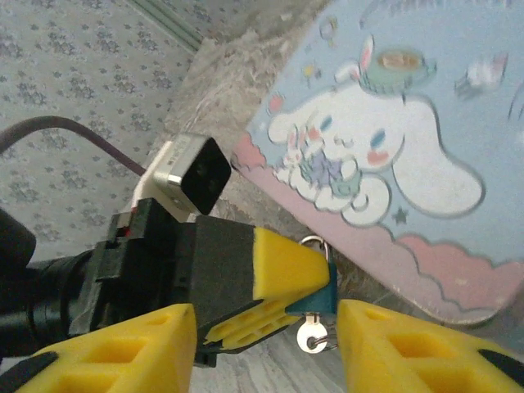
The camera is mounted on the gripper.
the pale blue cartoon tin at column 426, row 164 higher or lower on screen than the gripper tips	higher
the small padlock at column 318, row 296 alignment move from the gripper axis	right: 2.5 centimetres, down: 3.3 centimetres
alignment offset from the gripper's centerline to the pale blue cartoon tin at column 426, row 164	right: 5.6 centimetres, up: 3.5 centimetres
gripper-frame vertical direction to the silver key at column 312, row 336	down
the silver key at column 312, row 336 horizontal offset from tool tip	right: 2.2 centimetres
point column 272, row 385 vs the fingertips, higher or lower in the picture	lower
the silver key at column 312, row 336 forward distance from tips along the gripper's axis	3.7 centimetres
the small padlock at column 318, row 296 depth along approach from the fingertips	4.5 centimetres
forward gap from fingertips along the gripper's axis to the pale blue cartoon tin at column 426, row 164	3.5 centimetres
